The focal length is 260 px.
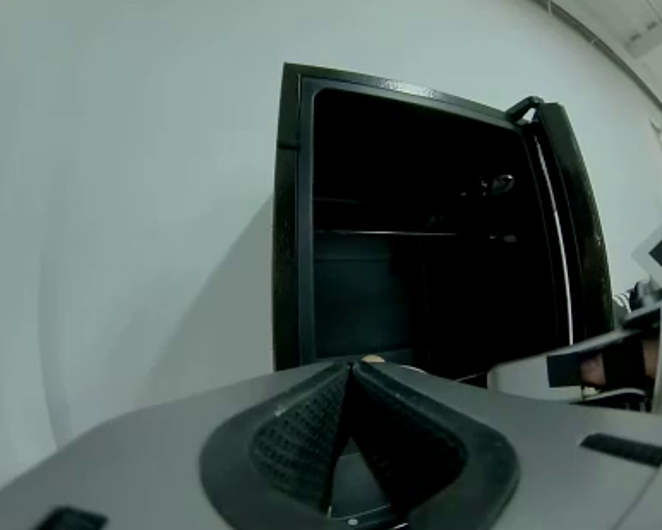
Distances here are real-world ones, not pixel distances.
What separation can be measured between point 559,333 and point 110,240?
30.49 inches

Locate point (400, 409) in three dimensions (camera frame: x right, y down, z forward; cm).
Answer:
(2.2, 4.7, 7.8)

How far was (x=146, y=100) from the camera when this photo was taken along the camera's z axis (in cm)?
45.9

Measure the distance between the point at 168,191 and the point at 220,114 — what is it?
19.8 centimetres

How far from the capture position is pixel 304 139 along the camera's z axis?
0.233 m

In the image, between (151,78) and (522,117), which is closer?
(522,117)

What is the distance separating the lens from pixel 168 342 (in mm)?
449

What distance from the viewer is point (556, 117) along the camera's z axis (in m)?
0.268

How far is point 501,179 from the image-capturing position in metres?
0.346

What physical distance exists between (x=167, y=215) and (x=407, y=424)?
53.6 cm

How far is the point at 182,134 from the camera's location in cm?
47.0

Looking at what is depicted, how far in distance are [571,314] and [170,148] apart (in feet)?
2.476

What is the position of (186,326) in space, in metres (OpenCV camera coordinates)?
(-0.271, 0.119, 0.455)

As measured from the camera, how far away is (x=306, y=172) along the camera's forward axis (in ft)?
0.753

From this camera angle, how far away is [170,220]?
0.460 meters

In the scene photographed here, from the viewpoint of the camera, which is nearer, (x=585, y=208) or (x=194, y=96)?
(x=585, y=208)

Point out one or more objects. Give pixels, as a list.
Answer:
- fridge [421,247]

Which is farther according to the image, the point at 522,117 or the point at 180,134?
the point at 180,134
